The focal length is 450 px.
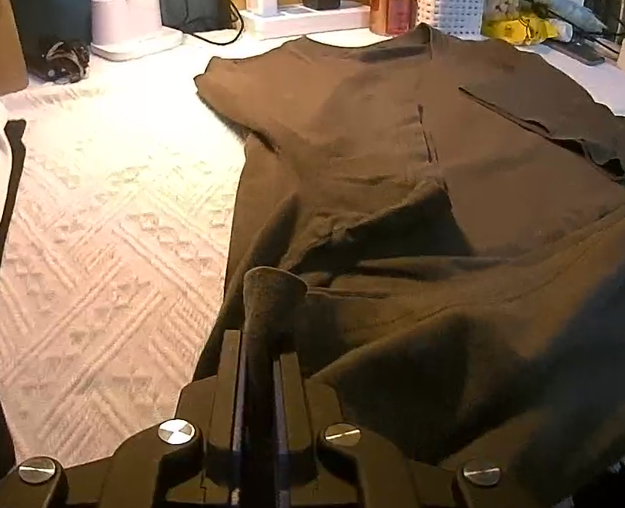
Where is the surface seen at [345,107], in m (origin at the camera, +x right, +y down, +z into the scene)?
(0.029, -0.120, 0.353)

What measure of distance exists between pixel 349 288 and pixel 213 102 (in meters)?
0.215

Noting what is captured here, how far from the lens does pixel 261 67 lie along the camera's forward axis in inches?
16.33

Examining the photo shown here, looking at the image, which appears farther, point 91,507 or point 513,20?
point 513,20

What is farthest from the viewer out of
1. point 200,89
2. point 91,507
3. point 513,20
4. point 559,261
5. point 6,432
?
point 513,20

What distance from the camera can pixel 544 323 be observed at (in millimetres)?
175

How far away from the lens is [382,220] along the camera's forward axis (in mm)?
231

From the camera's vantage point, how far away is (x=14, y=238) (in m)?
0.224

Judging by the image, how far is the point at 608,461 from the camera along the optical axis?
14.3 cm

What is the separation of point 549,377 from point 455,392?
4.5 centimetres

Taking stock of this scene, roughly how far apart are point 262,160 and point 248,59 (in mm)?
214

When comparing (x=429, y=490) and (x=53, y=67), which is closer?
(x=429, y=490)

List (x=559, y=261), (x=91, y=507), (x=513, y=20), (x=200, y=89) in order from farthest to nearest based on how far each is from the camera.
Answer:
(x=513, y=20), (x=200, y=89), (x=559, y=261), (x=91, y=507)

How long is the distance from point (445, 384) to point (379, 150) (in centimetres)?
19.4

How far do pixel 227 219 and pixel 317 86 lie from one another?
0.195m

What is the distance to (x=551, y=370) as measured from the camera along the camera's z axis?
0.534ft

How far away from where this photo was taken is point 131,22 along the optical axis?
455 millimetres

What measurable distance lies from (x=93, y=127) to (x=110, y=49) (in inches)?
7.61

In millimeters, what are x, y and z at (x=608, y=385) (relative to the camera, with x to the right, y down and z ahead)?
(139, 61, 168)

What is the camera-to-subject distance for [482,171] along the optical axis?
299 millimetres

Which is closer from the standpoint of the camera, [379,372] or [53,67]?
[379,372]

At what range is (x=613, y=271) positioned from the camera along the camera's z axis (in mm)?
192

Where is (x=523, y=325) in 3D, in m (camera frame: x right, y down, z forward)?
(0.090, 0.031, 0.174)
